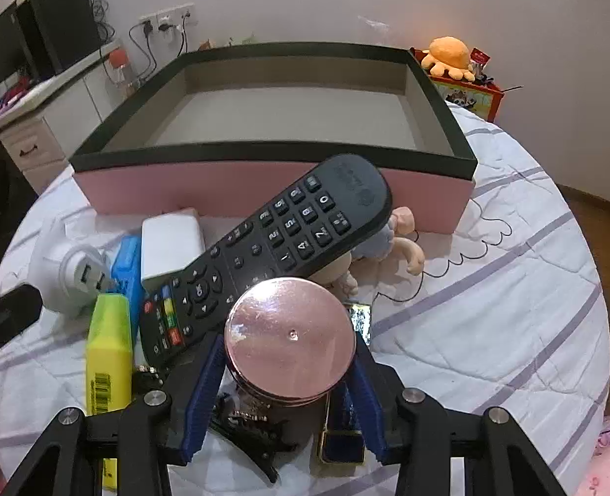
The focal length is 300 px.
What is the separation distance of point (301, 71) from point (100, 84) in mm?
1029

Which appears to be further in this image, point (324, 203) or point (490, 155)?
point (490, 155)

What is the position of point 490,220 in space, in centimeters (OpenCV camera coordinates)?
(14.0, -2.2, 19.9)

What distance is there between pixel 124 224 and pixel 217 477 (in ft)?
0.621

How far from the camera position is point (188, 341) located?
0.131 m

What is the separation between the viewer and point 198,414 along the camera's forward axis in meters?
0.070

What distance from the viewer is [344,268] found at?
6.16 inches

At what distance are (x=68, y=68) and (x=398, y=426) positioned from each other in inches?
49.60

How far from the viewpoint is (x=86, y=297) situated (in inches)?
5.63

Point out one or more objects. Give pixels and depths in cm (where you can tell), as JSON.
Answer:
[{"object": "pink box", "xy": [272, 188]}, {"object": "tilted black remote", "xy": [267, 252], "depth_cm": 13.3}, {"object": "round rose-gold jar", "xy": [289, 340], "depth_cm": 9.6}, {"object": "yellow highlighter", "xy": [108, 355], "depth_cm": 11.8}]

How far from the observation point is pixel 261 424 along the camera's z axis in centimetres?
11.7

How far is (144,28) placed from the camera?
855mm

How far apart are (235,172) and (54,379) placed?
176 millimetres

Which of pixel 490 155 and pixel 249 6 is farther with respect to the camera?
pixel 249 6

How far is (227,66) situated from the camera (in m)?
0.327

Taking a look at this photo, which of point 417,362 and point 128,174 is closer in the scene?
point 417,362

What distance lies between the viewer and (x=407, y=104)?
0.300 metres

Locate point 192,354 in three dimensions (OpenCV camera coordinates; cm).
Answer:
(-5.4, 5.1, 13.4)
